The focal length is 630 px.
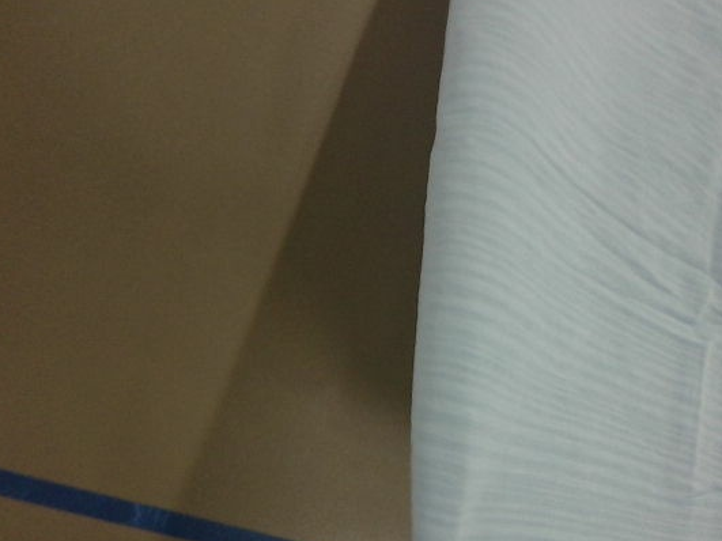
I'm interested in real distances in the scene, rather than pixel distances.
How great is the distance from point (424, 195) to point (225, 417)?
0.125m

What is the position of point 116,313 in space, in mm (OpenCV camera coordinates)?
(-96, 17, 252)

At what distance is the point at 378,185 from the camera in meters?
0.267

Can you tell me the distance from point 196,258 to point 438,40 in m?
0.136

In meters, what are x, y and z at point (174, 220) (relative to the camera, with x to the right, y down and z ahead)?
(-0.074, -0.020, 0.255)

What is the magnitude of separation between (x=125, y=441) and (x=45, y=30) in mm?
160

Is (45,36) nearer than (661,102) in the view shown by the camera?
Yes

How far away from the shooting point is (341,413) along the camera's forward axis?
10.50 inches

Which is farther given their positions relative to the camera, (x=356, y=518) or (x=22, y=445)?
(x=356, y=518)

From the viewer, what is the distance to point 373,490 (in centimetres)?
26.7

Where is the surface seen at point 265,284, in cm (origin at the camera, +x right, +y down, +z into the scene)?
(-3.9, 0.6, 26.1)

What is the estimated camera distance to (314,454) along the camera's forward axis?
0.871ft

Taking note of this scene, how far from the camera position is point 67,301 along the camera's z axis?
0.811ft

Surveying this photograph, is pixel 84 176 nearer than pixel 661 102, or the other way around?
pixel 84 176

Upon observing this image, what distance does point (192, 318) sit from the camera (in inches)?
10.12

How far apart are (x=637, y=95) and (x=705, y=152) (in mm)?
42

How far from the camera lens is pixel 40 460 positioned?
0.240m

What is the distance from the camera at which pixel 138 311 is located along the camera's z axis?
25.3 cm

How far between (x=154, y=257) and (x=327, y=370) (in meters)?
0.083

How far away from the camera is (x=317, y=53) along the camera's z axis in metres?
0.263

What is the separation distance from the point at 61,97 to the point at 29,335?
9.1cm
